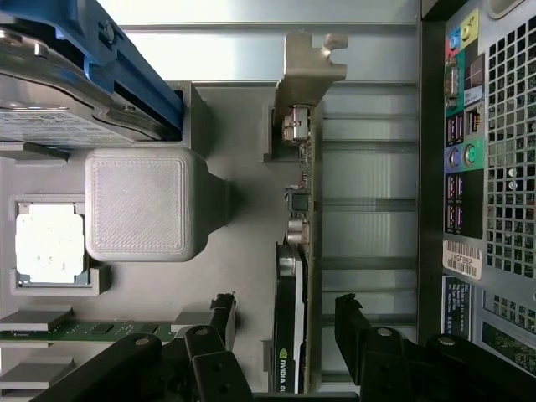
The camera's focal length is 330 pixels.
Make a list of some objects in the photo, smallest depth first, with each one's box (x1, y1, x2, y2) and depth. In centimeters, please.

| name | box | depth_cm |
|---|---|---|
| gray plastic box | [85, 147, 227, 262] | 8.1 |
| hard drive | [0, 0, 183, 149] | 9.4 |
| green RAM module | [0, 320, 175, 343] | 20.9 |

